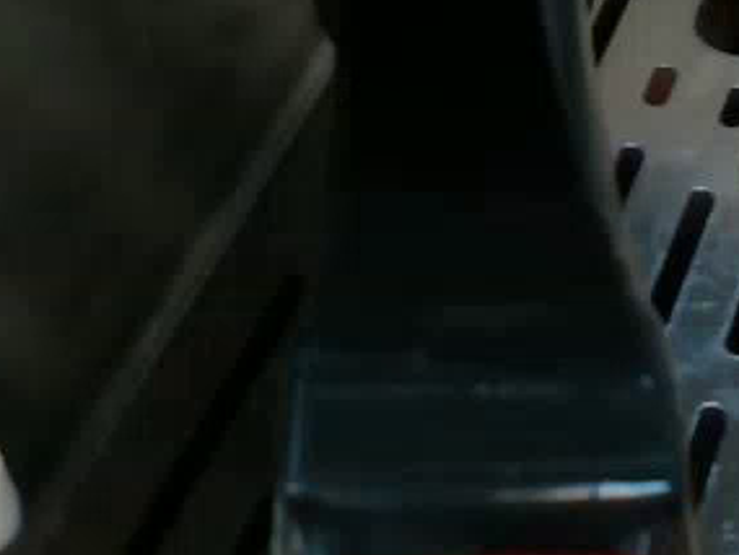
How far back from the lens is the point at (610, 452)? 9.6 centimeters
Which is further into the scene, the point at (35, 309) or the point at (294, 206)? The point at (294, 206)
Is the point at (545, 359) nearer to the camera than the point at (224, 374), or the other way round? The point at (545, 359)
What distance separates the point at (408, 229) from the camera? 11.0 centimeters
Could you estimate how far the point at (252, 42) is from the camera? 28.9 centimeters
